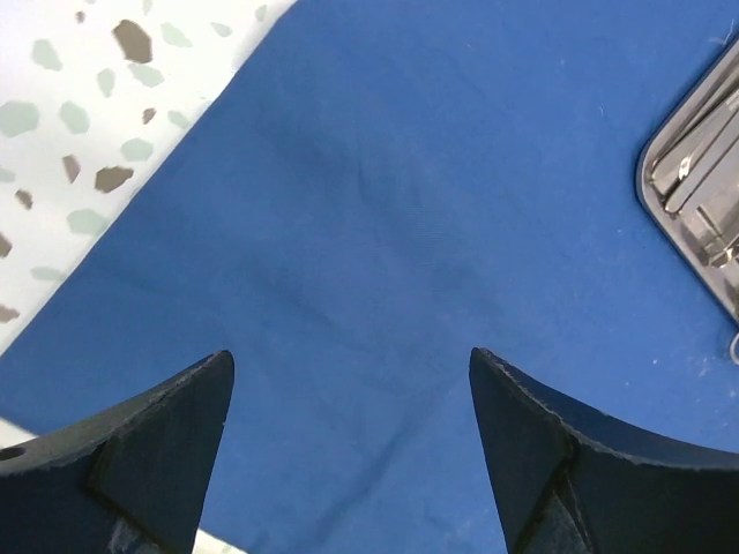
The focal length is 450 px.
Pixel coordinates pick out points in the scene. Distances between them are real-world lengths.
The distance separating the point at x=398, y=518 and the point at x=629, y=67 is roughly 349 millimetres.
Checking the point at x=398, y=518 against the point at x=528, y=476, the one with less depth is the point at x=528, y=476.
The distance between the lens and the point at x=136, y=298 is 256 millimetres.
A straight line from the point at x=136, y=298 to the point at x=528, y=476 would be 235 millimetres long.
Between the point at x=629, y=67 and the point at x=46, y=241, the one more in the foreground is the point at x=46, y=241.
